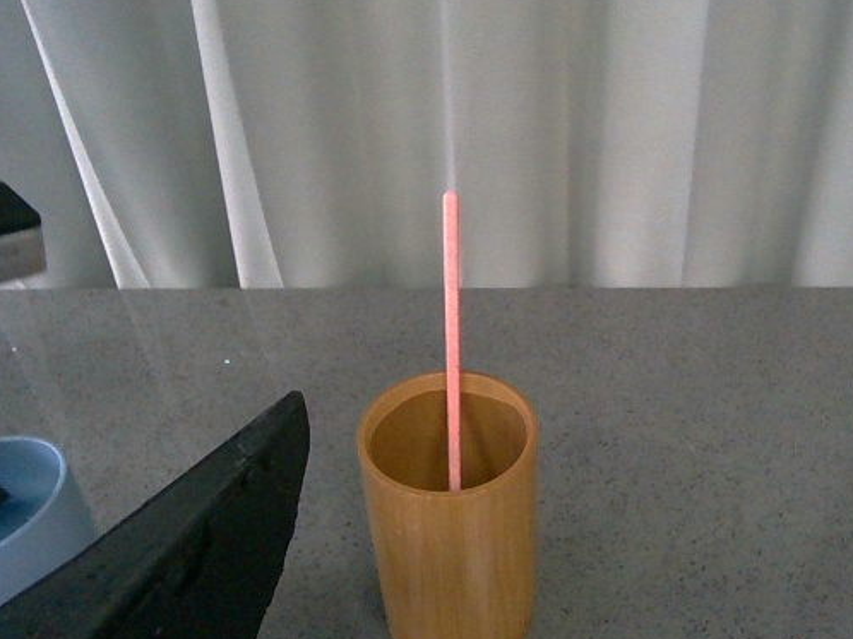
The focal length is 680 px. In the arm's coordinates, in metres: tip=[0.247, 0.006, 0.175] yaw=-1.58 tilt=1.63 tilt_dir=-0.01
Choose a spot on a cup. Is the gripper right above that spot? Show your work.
Cup: at (454, 554)
Spot straight below the gripper: below the image
Offset right in the image ~ -0.040 m
Offset up in the image ~ 0.126 m
Image right, in the arm's axes = (cos(yaw), sin(yaw)) = (cos(-1.58), sin(-1.58)) = (-0.009, -1.000)
Image up, in the arm's axes = (-sin(yaw), cos(yaw)) = (1.000, -0.009)
Move = offset right * image right + offset up * image up = -0.040 * (-0.009, -1.000) + 0.126 * (1.000, -0.009) = (0.126, 0.039) m
Goal = tip + move = (0.247, 0.006) + (0.126, 0.039) = (0.373, 0.045) m
Length of the move = sqrt(0.126**2 + 0.039**2) = 0.132 m
Lined up (within 0.02 m)? 0.132 >= 0.02, so no
